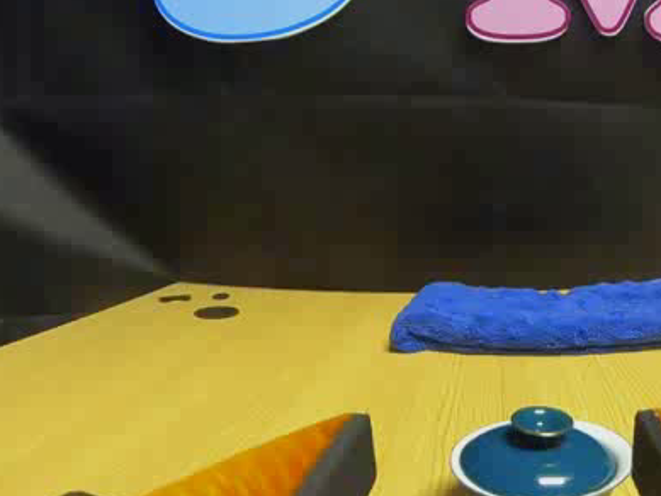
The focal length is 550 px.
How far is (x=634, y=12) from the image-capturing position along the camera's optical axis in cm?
52.6

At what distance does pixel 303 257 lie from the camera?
0.767 meters

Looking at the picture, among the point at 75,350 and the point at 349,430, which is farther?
the point at 75,350

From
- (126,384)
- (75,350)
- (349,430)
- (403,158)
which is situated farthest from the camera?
(403,158)

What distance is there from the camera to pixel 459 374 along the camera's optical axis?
1.533 feet

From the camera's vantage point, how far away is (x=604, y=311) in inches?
19.88

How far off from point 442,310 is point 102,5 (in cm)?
62.9

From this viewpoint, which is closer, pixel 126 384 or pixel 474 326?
pixel 126 384

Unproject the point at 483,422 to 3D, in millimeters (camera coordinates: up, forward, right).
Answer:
(-143, 365, 99)

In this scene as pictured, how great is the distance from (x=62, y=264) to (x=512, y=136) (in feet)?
2.257

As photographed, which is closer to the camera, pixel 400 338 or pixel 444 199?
pixel 400 338

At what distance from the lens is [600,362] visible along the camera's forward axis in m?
0.441

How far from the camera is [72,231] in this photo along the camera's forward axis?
2.568 ft

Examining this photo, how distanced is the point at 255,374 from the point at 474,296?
0.941ft

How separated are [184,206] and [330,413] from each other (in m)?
0.467

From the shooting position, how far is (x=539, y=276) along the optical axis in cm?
69.0

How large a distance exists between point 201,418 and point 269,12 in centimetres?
51.0

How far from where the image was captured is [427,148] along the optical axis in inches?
25.95

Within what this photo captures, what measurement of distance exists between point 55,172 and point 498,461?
766 mm

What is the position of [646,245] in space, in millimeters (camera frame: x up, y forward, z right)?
(-5, 641, 411)

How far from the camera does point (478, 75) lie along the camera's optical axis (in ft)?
1.994

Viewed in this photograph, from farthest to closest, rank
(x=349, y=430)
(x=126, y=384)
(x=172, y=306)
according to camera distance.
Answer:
(x=172, y=306) → (x=126, y=384) → (x=349, y=430)

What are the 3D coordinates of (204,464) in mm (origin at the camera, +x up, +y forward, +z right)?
(-154, 319, -90)
